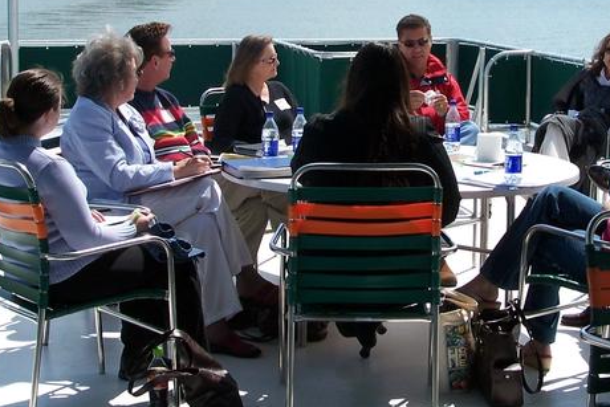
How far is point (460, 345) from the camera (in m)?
4.176
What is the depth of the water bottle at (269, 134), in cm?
484.0
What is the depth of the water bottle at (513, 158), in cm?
459.4
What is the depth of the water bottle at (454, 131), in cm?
525.2
